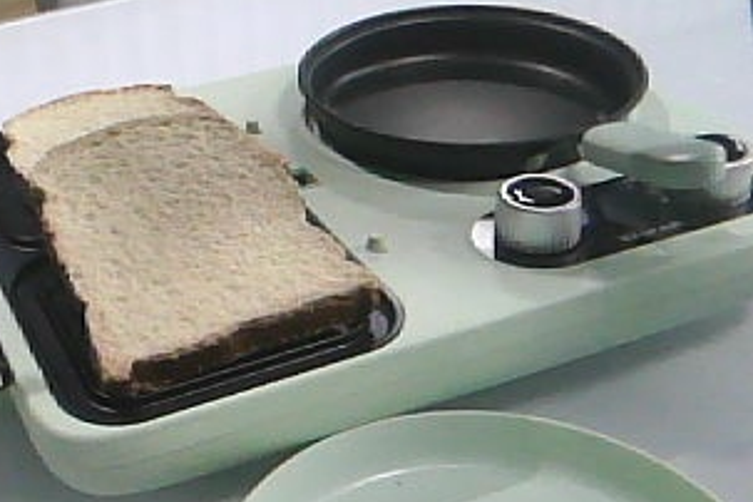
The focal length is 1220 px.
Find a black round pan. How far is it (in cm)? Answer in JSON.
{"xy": [443, 90], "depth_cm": 63.1}
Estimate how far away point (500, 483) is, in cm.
45.4
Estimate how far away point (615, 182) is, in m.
0.519
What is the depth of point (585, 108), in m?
0.597
